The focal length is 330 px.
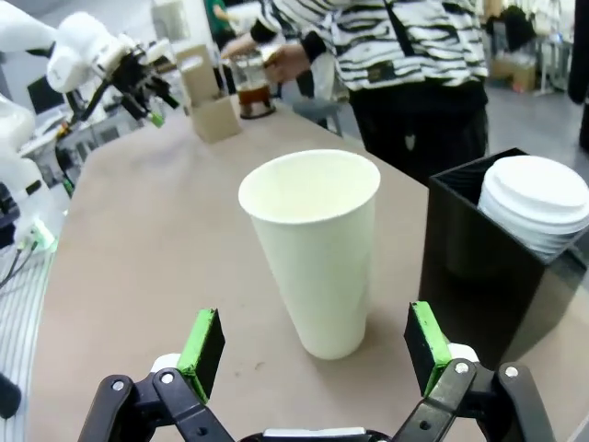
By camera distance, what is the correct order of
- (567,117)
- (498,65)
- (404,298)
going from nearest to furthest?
(404,298)
(567,117)
(498,65)

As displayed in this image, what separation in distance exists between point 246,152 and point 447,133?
0.399m

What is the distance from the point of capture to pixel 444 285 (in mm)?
253

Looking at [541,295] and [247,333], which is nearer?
[541,295]

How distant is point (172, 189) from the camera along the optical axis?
1.969 feet

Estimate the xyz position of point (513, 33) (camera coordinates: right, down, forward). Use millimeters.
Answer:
(2728, -2431, 3028)

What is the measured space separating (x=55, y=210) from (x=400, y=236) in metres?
0.926

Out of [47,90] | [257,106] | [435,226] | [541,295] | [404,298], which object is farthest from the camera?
[47,90]

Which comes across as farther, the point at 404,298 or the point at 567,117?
the point at 567,117

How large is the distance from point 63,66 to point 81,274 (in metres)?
0.454

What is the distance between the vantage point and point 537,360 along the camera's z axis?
0.744 ft

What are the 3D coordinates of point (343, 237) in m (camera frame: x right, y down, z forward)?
(0.027, 0.005, 0.186)

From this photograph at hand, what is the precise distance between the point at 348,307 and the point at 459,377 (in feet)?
0.478

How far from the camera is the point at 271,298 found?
13.75 inches

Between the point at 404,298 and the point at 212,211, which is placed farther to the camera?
the point at 212,211

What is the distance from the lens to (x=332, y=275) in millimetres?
203

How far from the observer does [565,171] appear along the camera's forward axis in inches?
7.49

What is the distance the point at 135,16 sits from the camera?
468.6 centimetres

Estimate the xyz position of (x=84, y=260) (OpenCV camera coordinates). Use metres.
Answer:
(-0.344, 0.052, 0.471)

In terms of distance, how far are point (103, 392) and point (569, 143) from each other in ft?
11.203

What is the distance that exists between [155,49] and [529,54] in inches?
184.95

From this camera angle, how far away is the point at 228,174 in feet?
1.976

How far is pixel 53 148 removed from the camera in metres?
1.900
